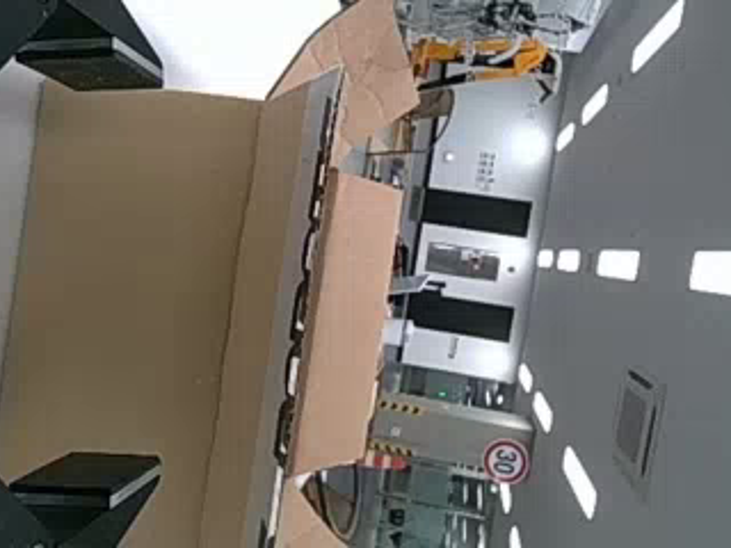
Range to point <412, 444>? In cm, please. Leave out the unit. 821.2
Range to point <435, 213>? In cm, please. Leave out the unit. 1077.1
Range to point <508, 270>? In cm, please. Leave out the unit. 1046.9
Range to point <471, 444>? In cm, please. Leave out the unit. 800.0
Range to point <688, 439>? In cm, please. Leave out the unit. 310.1
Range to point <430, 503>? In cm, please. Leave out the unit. 1104.2
